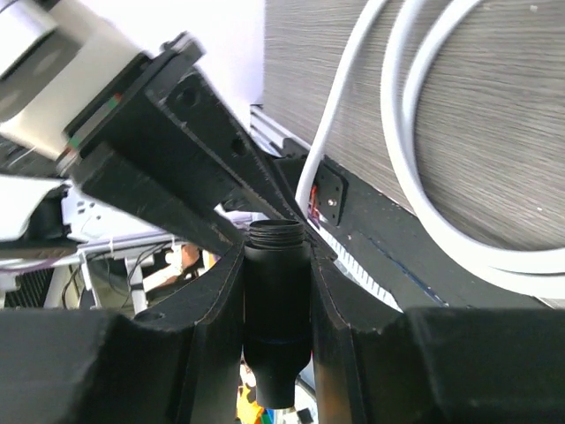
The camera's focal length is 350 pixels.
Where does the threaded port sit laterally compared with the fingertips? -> Left 0.1 inches.
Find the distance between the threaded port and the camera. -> About 5.0 inches.
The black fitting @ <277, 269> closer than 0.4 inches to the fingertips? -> No.
